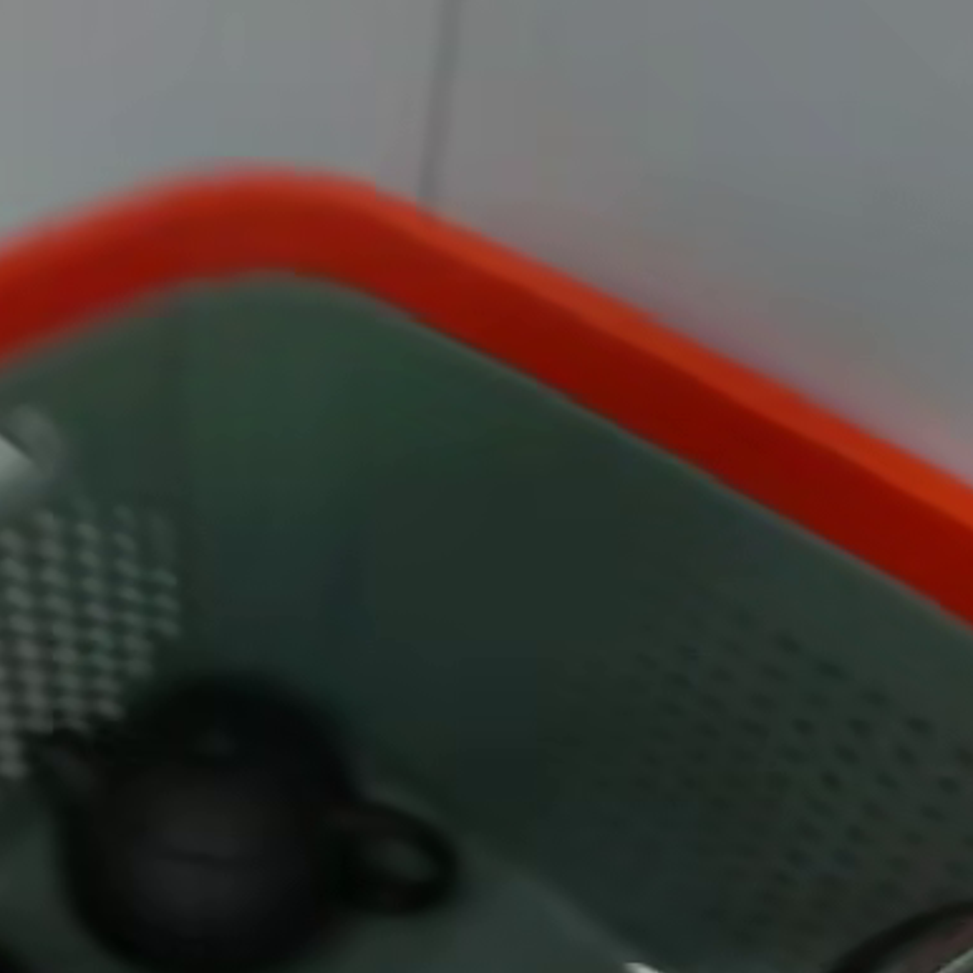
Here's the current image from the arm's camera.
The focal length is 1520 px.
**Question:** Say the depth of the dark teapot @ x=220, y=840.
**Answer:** about 15.1 inches

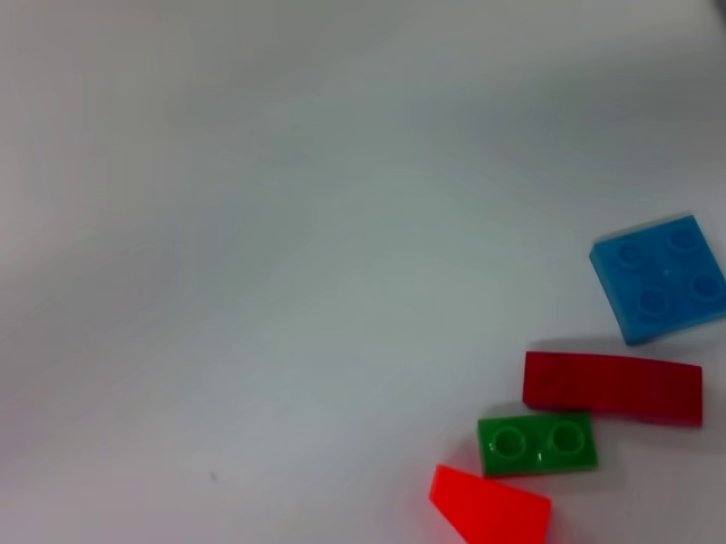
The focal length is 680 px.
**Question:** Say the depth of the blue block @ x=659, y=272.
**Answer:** about 8.2 inches

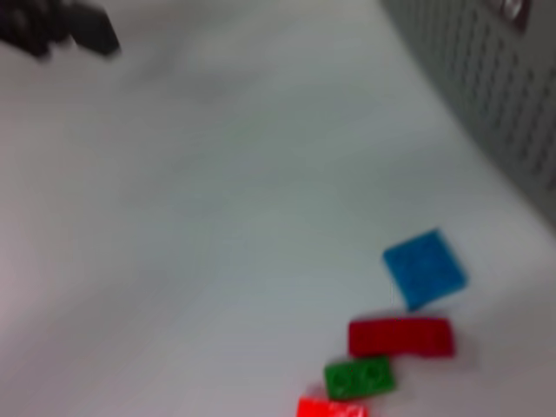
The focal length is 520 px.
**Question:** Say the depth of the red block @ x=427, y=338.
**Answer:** about 9.8 inches

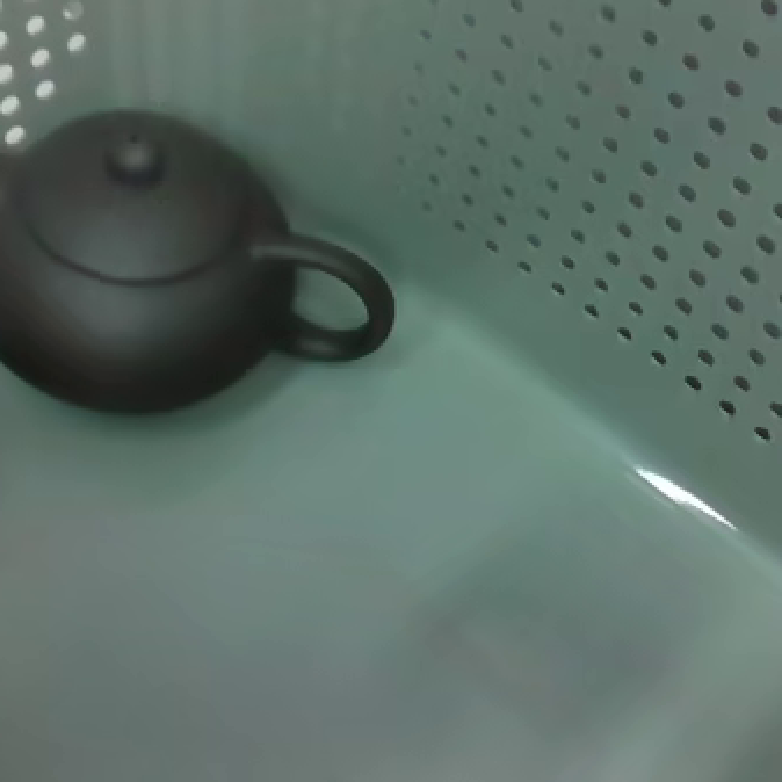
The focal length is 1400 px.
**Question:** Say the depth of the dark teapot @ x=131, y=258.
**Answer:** about 12.8 inches

